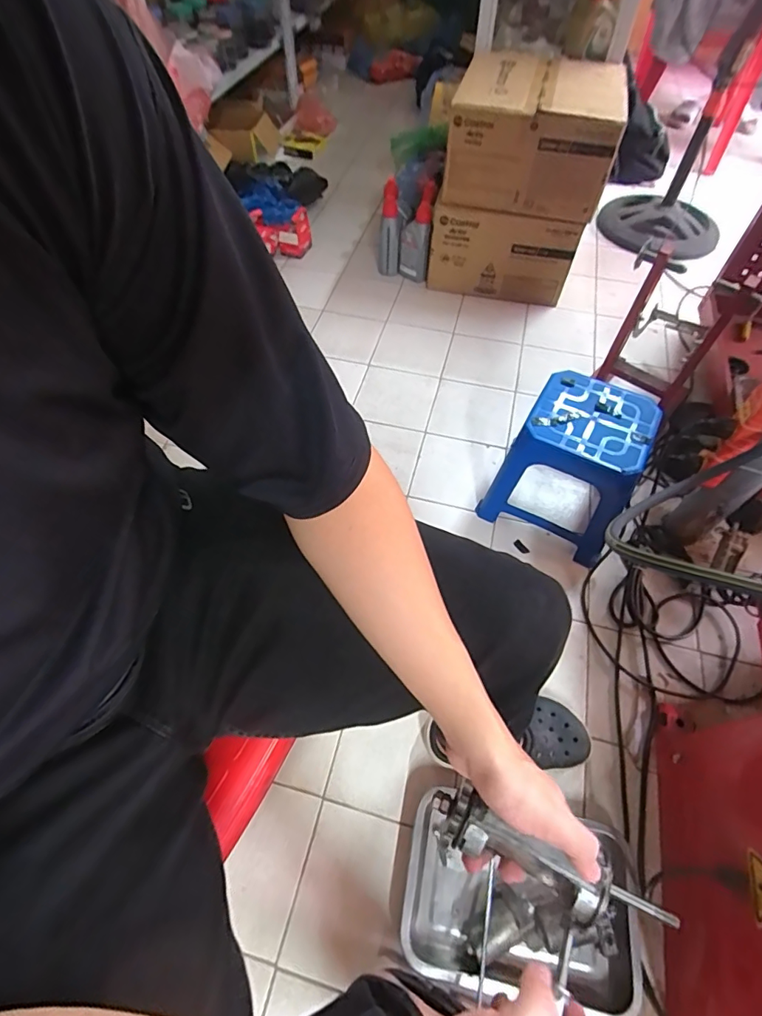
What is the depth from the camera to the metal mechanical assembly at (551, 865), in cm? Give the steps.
Edges: (449, 797), (678, 928)
Actual span across the line of sight ≈ 18.6 cm
Span in pixels = √((678 − 449)² + (928 − 797)²) = 264 px
Focal length ≈ 470 px
Distance from the camera = focal length × actual span ÷ span in pixels = 470 × 18.6 ÷ 264 = 33.1 cm
